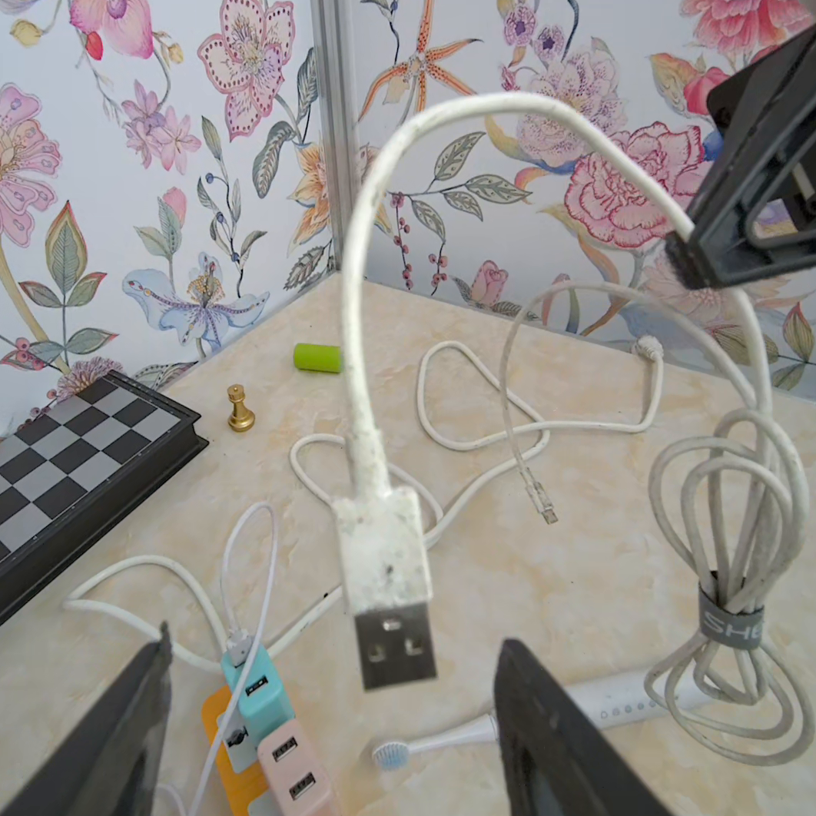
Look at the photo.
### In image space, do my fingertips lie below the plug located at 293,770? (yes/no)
No

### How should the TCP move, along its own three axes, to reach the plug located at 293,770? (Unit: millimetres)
Left 20 mm, then down 185 mm, then forward 82 mm

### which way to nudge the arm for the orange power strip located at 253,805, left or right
Left

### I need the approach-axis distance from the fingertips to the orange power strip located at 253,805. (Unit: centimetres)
About 9.0 cm

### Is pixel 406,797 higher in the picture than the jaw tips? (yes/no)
No

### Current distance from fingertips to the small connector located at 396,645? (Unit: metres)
About 0.029 m

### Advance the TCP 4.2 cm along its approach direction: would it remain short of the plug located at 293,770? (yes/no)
Yes

